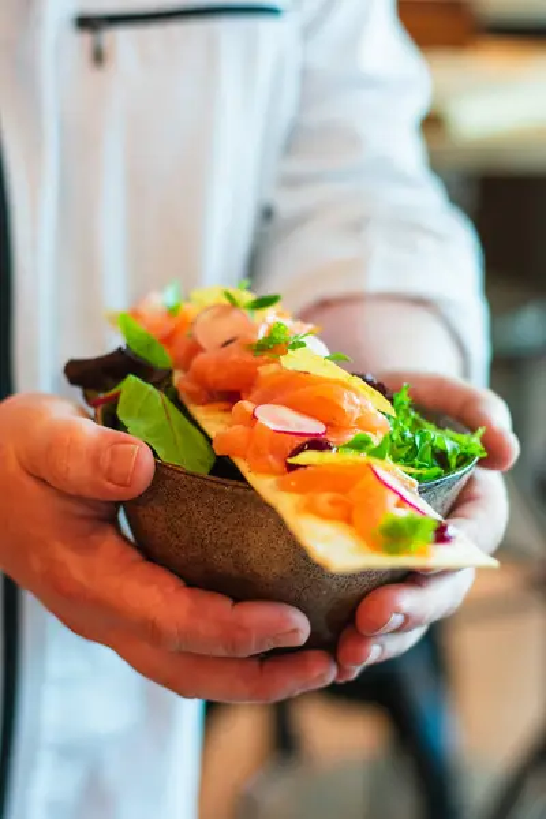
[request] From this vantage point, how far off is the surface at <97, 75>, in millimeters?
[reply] about 935 millimeters
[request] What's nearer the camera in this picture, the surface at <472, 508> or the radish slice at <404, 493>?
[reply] the radish slice at <404, 493>
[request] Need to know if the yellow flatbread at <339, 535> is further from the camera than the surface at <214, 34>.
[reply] no
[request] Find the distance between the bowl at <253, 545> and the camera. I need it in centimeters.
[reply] about 64.1 centimeters
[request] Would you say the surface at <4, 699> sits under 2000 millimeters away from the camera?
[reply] yes
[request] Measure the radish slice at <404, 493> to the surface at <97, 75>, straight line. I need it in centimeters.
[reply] about 44.0 centimeters
